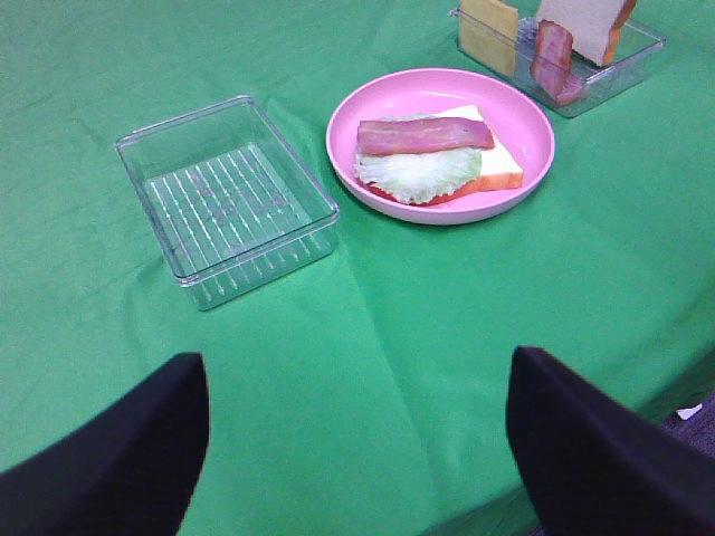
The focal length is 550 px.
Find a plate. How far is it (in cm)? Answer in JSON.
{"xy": [436, 89], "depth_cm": 58.2}
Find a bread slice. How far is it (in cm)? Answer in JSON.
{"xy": [594, 22], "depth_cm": 60.6}
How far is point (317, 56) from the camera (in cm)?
66.9
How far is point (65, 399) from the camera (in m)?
0.386
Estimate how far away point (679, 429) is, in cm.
118.0
